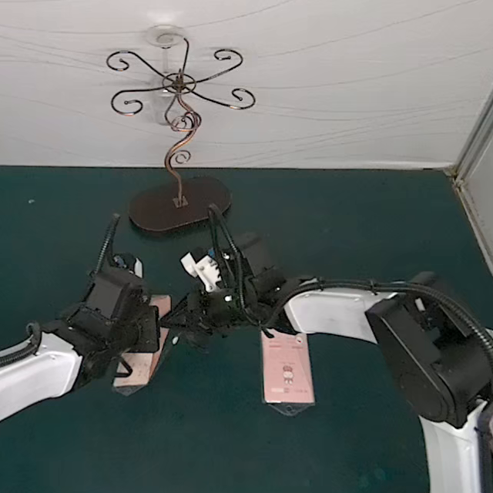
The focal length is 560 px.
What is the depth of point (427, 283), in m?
0.588
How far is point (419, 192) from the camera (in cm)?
122.1
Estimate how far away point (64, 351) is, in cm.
63.0
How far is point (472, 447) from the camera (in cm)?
58.5
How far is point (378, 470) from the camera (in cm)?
84.4
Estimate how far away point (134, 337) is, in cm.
79.7
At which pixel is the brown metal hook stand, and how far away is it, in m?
(172, 207), 1.159 m
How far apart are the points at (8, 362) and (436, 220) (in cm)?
94.6
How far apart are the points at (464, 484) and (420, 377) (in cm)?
16.5
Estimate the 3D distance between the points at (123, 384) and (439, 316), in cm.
49.4
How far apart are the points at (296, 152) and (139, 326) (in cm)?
59.7
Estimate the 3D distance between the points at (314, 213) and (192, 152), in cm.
30.6
